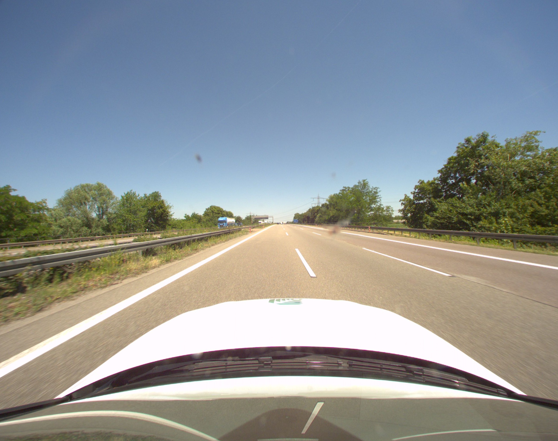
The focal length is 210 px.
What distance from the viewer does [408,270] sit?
6316 mm

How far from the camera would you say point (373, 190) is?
2384 inches

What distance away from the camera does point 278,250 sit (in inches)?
429

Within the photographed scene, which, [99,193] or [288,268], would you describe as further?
[99,193]

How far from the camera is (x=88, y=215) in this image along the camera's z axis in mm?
38678

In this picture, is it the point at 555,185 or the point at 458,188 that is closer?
the point at 555,185

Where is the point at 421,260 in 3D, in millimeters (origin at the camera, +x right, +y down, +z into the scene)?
(5205, 1526, 7860)

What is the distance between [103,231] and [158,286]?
47681 millimetres

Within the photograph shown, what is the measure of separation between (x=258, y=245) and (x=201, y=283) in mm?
8325

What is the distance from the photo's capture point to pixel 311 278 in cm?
551

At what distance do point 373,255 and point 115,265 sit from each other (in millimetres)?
9355

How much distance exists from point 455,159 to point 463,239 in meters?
14.9

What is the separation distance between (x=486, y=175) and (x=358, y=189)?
36.2m

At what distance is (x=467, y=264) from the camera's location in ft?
22.8

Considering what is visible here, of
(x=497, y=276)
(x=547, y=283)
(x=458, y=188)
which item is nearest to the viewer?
(x=547, y=283)

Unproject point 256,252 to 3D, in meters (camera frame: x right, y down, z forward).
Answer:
(-1.31, 1.63, 10.43)

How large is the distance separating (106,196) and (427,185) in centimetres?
5861

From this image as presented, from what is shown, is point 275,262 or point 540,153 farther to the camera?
point 540,153

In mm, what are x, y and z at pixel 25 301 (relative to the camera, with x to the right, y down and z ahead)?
(-5030, 1575, 4075)

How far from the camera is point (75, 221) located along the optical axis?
121 feet

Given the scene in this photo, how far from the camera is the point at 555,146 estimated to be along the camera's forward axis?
18.7 meters

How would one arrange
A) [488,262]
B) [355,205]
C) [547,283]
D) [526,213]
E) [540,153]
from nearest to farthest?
[547,283], [488,262], [526,213], [540,153], [355,205]

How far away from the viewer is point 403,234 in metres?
21.1
